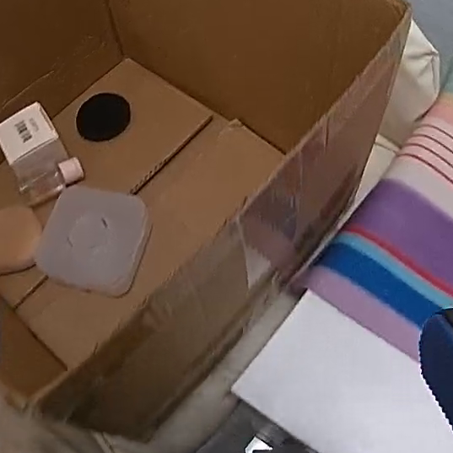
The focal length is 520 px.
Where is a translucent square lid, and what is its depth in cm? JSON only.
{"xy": [92, 240], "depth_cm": 39.9}
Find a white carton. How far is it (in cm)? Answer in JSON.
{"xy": [27, 137], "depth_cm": 44.2}
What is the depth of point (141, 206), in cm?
41.2
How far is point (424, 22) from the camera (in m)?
1.11
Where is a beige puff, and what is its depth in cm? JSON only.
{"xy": [8, 238], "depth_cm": 42.3}
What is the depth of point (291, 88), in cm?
38.8
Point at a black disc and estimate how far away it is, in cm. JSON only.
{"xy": [103, 117], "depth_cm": 49.8}
